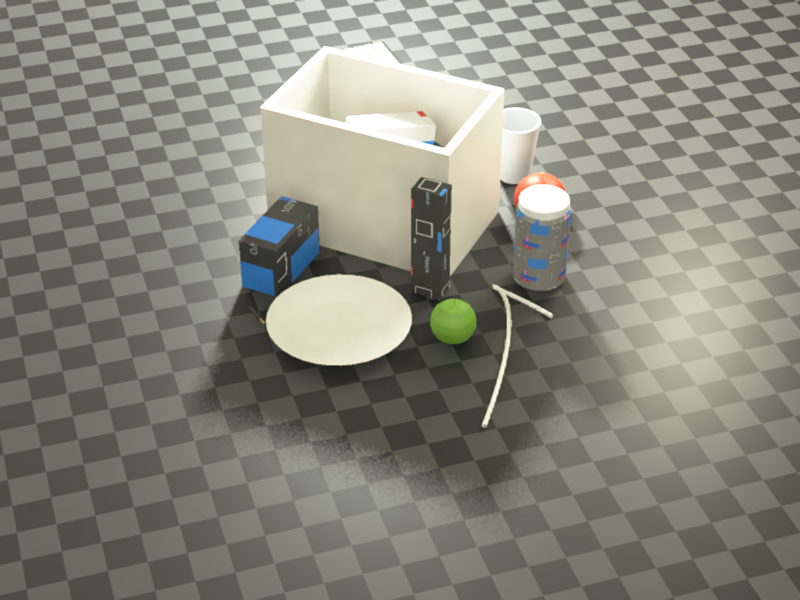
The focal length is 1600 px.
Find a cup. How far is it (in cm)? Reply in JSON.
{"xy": [518, 144], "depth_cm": 250.1}
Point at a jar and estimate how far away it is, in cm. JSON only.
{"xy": [541, 238], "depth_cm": 226.8}
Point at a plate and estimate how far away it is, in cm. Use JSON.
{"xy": [338, 319], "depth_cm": 227.6}
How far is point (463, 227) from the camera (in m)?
2.36
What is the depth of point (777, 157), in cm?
261.8
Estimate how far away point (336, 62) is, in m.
2.45
